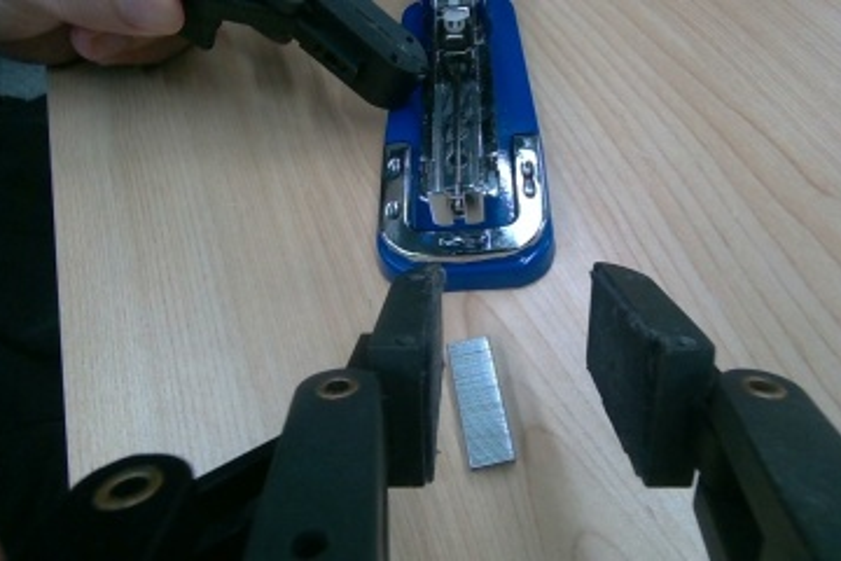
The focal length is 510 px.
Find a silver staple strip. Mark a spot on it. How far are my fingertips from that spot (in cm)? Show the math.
Where the fingertips would meet: at (517, 309), depth ~ 11.2 cm
Silver staple strip: at (480, 398), depth ~ 14.2 cm
Ahead = object depth - fingertip depth = 14.2 - 11.2 = 3.0 cm
Right of the fingertips ~ -0.8 cm
Down from the fingertips ~ 2.7 cm
Total distance = sqrt(ahead**2 + right**2 + down**2) = sqrt(3.0**2 + (-0.8)**2 + 2.7**2) = 4.1 cm
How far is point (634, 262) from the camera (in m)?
0.168
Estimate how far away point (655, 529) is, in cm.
13.2
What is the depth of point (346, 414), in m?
0.065
